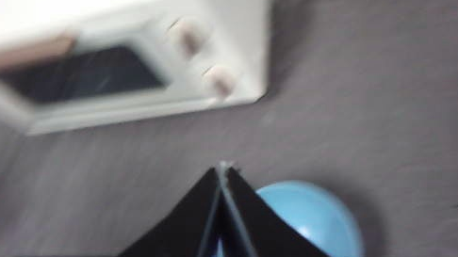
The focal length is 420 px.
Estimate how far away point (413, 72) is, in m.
0.47
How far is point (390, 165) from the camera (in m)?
0.42
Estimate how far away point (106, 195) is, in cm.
53.2
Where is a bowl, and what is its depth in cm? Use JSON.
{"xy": [315, 222], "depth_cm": 39.0}
